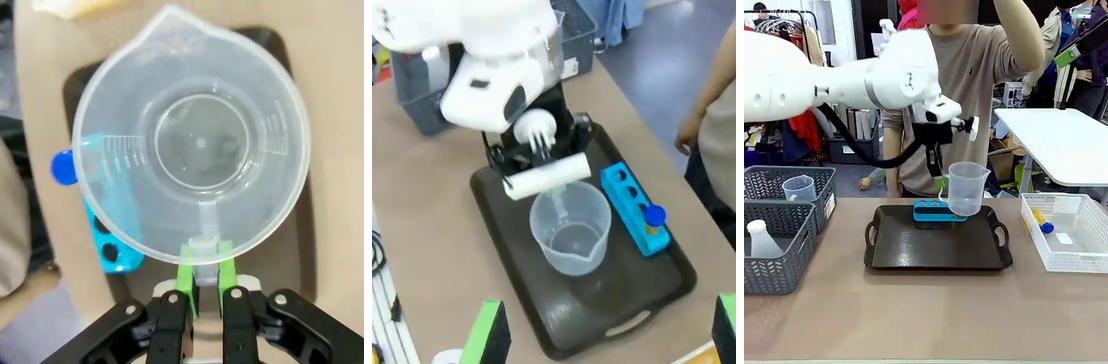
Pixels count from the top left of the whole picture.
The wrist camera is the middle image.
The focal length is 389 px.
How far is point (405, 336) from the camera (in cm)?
73.2
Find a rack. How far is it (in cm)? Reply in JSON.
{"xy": [633, 205], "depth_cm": 66.1}
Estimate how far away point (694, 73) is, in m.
2.11
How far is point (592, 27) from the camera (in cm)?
79.2
